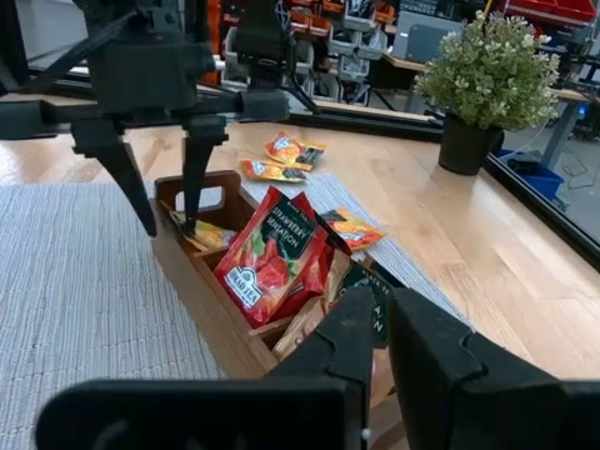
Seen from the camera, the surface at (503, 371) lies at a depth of 58 mm.
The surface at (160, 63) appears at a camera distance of 223 mm.
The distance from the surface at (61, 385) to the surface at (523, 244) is 446 mm.
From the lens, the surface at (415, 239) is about 422 mm away.
